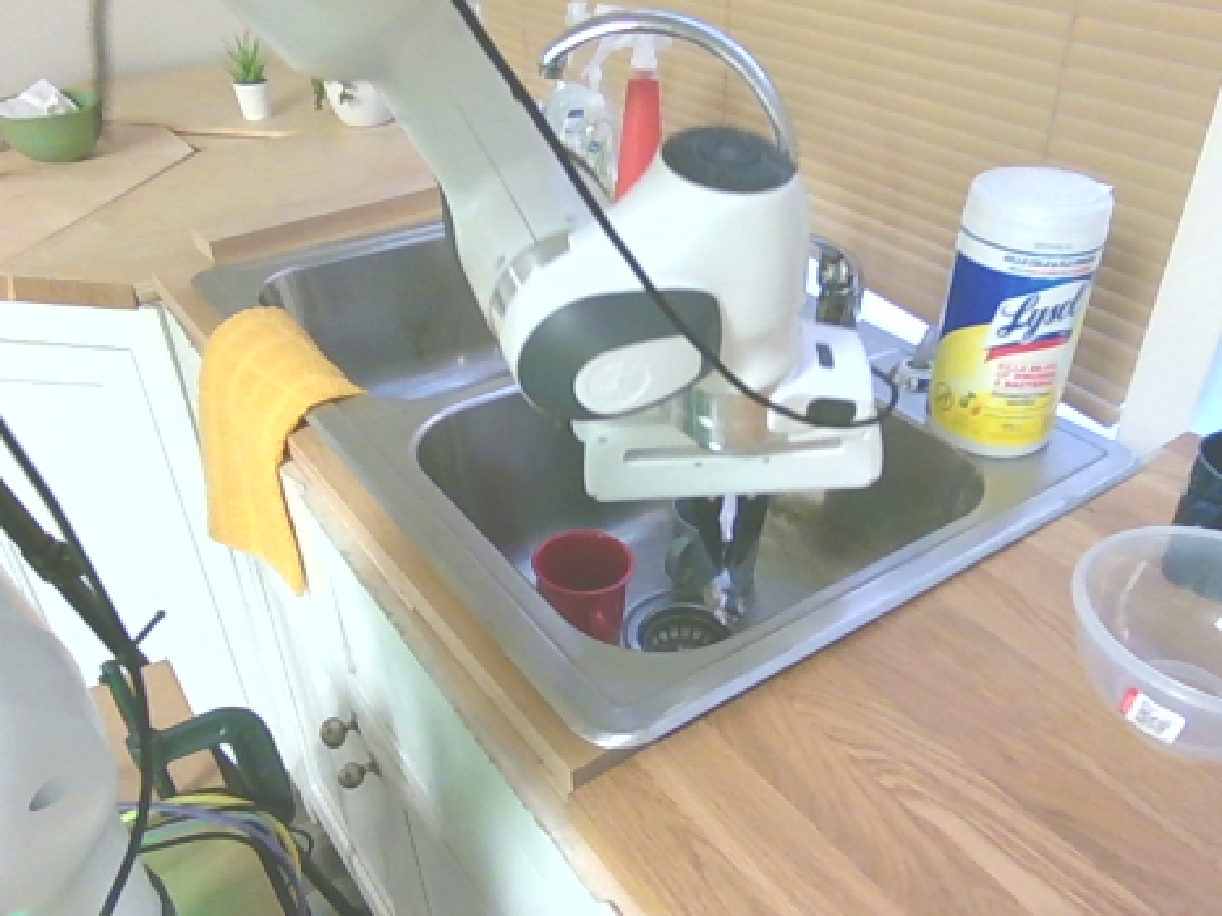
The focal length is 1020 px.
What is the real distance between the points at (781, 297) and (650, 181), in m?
0.09
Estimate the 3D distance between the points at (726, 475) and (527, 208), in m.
0.22
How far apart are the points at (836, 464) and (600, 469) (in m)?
0.15
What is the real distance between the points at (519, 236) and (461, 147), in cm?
5.8
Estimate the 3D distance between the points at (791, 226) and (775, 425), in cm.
13.1
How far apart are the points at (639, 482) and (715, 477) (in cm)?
5.0
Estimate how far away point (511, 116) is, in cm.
53.8
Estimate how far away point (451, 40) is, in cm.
48.4
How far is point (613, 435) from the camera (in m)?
0.65
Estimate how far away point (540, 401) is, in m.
0.53
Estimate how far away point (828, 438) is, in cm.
65.0
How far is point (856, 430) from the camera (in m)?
0.63
